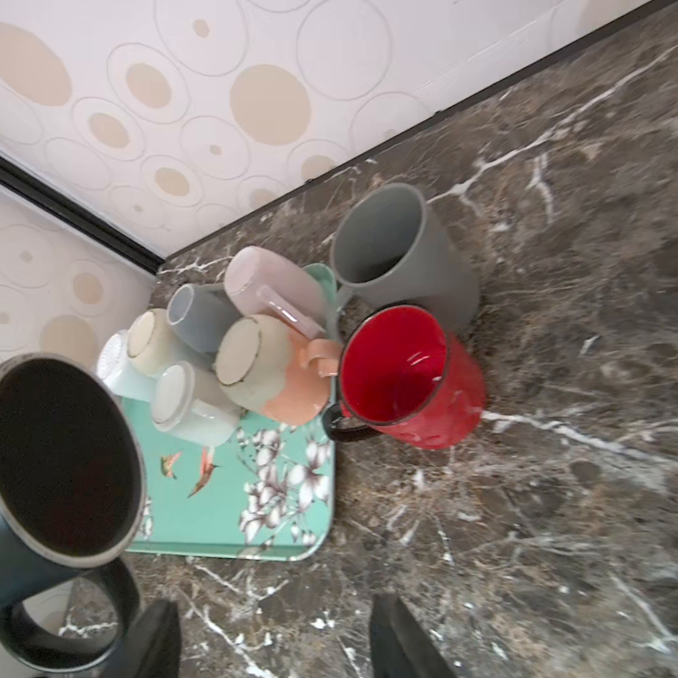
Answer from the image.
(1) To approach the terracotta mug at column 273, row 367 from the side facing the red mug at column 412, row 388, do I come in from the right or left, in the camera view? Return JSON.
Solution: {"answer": "right"}
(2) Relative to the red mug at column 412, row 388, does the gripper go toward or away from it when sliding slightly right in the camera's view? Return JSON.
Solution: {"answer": "toward"}
